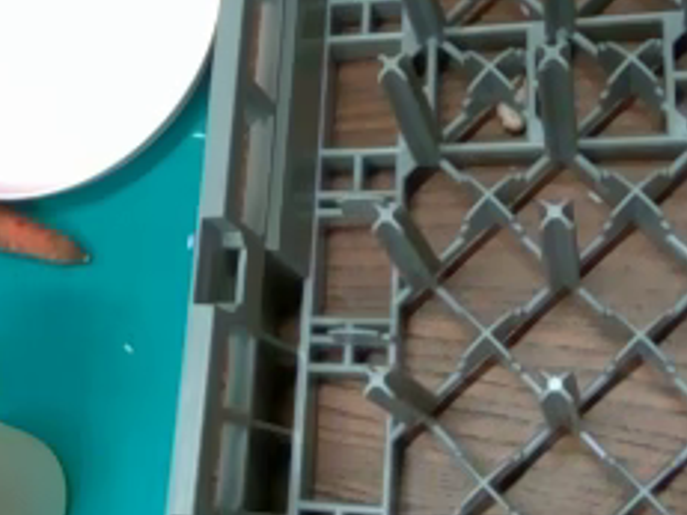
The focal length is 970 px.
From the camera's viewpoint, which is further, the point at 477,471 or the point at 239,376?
the point at 477,471

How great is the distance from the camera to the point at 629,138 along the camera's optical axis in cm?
37.3

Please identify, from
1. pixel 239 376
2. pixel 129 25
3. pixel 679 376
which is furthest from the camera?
pixel 129 25

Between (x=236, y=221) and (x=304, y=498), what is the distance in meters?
0.115

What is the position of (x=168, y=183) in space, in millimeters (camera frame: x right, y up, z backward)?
(-80, 34, -434)

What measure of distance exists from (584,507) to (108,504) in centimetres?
19.2

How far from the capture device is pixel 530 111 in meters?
0.382

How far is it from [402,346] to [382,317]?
0.049 ft

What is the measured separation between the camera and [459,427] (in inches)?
14.62

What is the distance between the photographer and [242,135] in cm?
33.6

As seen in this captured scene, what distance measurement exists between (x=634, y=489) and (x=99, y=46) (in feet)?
1.014

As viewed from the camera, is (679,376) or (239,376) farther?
(679,376)

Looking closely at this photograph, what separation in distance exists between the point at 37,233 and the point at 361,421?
17.0cm

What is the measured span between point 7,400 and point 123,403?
0.191ft

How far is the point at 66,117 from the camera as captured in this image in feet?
1.493

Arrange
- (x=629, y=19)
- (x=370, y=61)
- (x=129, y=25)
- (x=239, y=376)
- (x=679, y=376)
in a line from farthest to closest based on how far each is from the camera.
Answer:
1. (x=129, y=25)
2. (x=370, y=61)
3. (x=629, y=19)
4. (x=679, y=376)
5. (x=239, y=376)

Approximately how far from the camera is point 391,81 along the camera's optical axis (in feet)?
1.067

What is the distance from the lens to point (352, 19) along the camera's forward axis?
421mm

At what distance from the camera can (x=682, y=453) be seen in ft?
1.124

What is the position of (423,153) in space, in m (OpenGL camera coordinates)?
(0.031, 0.041, -0.382)

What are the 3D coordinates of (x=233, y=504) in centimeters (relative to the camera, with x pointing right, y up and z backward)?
(-3.7, -8.1, -31.8)

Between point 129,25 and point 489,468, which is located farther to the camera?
point 129,25

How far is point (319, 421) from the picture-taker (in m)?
0.384
